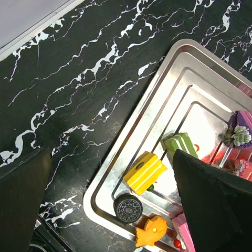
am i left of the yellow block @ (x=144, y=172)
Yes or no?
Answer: yes
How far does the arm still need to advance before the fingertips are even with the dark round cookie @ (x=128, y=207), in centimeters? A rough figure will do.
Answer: Along where the gripper points, the separation between its tips and the dark round cookie @ (x=128, y=207) is 3 cm.
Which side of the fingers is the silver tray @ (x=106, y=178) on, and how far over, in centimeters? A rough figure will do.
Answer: Taken left-right from the claw, the silver tray @ (x=106, y=178) is located 1 cm left.
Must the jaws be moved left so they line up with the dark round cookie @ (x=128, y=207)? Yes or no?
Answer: no
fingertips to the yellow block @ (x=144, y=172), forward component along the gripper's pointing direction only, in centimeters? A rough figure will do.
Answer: Along where the gripper points, the separation between its tips and the yellow block @ (x=144, y=172) is 7 cm.
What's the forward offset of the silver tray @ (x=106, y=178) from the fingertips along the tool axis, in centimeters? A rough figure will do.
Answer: Only counting the approach direction, the silver tray @ (x=106, y=178) is forward of the fingertip plane by 7 cm.
